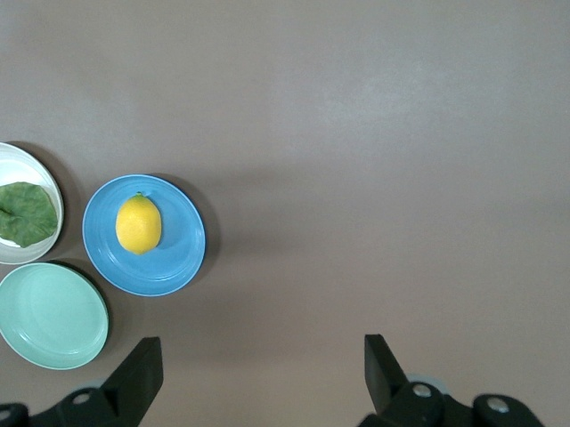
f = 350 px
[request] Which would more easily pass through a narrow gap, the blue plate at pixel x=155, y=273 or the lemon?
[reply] The lemon.
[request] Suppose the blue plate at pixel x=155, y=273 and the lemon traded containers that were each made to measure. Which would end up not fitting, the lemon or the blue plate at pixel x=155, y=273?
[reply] The blue plate.
